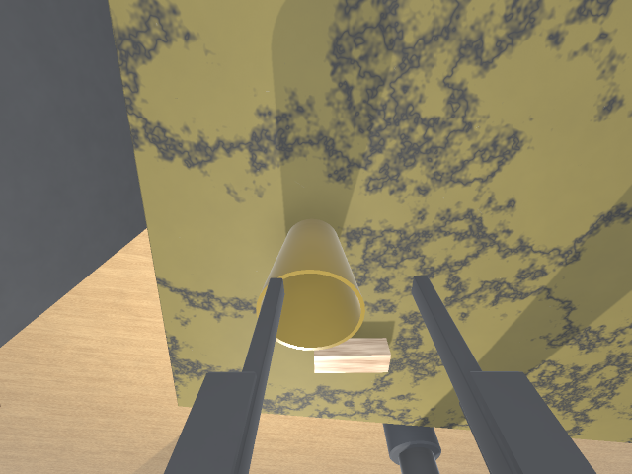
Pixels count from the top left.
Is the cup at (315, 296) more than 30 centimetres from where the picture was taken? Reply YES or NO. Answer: NO.
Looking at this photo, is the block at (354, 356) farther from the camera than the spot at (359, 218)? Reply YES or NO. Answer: YES.
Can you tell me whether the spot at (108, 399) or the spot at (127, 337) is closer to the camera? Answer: The spot at (127, 337) is closer to the camera.
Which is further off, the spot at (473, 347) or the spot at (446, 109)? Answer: It would be the spot at (473, 347).
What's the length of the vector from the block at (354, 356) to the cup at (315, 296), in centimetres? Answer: About 13.0 centimetres, straight-line.
